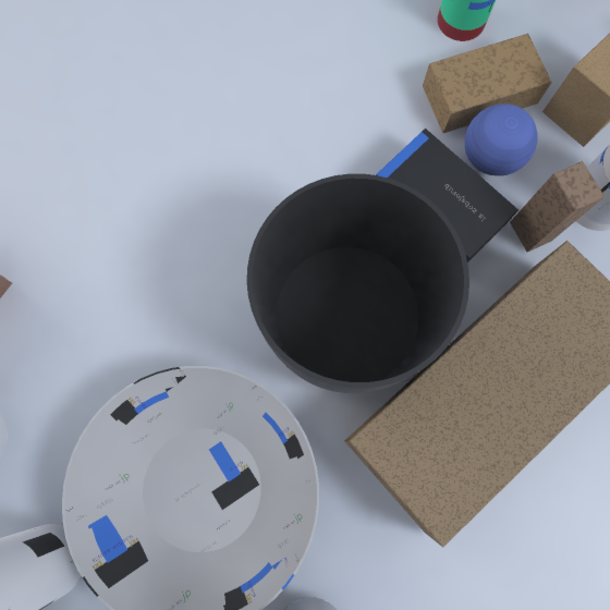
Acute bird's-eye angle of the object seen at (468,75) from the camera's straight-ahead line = 74 deg
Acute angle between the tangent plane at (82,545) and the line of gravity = 40 deg
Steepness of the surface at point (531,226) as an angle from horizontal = 90 deg
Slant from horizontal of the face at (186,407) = 43 deg
